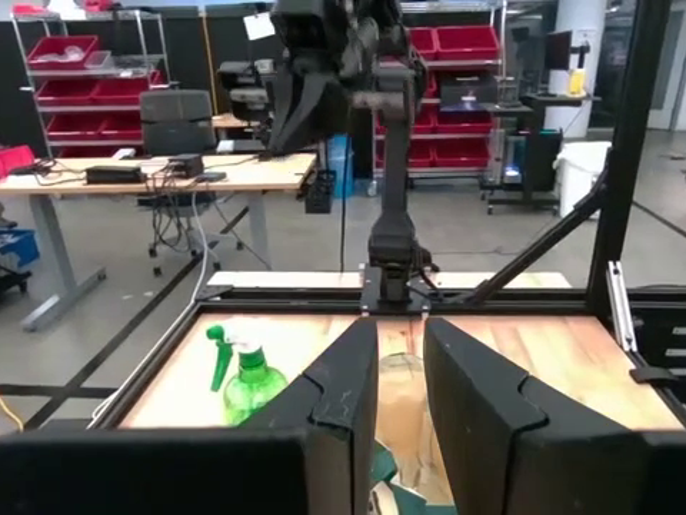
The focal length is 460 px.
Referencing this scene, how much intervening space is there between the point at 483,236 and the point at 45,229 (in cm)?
290.0

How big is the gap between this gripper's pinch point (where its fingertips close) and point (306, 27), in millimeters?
351

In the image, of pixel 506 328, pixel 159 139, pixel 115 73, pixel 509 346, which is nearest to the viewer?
pixel 509 346

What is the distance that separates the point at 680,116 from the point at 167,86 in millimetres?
5730

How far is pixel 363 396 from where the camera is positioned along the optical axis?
74mm

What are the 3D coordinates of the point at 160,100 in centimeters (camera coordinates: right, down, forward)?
(-123.0, -105.9, 317.6)

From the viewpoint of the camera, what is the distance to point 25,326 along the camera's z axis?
246.6 centimetres

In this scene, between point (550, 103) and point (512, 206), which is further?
point (512, 206)

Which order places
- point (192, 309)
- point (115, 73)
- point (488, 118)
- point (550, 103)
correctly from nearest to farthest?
point (192, 309)
point (550, 103)
point (488, 118)
point (115, 73)

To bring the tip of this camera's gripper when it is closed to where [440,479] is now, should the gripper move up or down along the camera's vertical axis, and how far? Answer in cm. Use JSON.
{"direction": "down", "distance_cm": 22.0}

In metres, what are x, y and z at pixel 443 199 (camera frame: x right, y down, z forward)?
(0.981, -0.561, 4.468)

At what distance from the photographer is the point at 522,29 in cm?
429.8

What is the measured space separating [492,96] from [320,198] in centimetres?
243.3

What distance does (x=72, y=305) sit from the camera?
2.73 metres

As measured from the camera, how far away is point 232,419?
1.850 feet

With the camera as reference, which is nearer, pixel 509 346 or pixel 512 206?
pixel 509 346

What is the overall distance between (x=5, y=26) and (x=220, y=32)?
78.60 inches

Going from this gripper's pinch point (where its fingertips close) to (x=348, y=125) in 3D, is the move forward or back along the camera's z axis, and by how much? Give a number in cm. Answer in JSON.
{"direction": "forward", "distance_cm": 30.8}

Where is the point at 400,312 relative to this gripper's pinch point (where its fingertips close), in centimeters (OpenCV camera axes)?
(8.9, 7.8, 71.5)

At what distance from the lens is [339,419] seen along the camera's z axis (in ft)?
0.20

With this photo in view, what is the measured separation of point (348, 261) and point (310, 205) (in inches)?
33.45

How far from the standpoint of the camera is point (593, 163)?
342.6 cm

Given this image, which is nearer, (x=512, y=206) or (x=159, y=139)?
(x=159, y=139)

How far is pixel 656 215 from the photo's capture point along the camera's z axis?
3697 mm

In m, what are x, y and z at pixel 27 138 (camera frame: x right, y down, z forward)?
(-3.257, -1.234, 4.885)

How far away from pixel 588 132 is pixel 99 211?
188.04 inches

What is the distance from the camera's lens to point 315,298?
89.9cm
